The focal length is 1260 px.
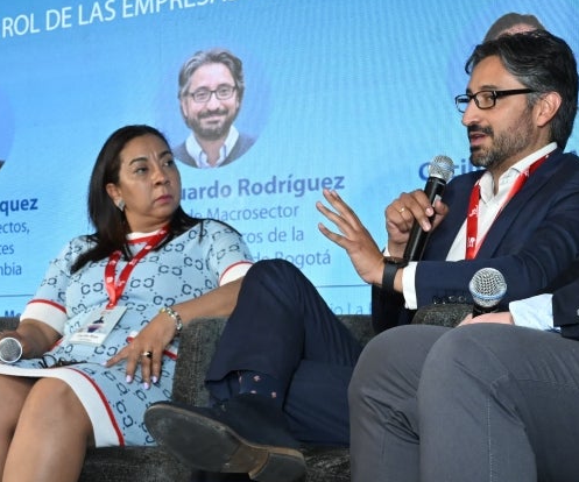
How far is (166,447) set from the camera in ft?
6.64

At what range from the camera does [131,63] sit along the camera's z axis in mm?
5146

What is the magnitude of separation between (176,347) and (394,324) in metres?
0.50

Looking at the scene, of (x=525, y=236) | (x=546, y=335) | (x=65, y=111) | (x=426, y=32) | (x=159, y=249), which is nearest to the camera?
(x=546, y=335)

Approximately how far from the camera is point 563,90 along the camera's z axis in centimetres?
269

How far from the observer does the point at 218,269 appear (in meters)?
2.97

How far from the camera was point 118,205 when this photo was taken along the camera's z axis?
3.13 m

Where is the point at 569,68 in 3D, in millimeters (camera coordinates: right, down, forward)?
(589, -363, 2699)

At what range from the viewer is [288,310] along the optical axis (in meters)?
2.29

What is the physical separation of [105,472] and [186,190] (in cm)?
241

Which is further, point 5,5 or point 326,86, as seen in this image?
point 5,5

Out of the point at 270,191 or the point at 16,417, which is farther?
the point at 270,191

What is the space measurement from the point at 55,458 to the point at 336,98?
2346 mm

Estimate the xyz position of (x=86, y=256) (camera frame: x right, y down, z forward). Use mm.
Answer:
(-496, 39, 3093)

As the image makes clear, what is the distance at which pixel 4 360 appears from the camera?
275 cm

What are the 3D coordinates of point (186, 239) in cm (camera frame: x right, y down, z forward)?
(-24, 0, 301)

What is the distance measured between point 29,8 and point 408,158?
2.01 metres

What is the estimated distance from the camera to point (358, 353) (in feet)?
8.08

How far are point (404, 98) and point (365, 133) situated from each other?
190 mm

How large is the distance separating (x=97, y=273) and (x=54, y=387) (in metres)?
0.52

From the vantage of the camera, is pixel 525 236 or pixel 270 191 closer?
pixel 525 236

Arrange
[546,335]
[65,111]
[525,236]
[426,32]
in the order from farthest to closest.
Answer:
[65,111]
[426,32]
[525,236]
[546,335]

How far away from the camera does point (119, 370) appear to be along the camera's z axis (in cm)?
273
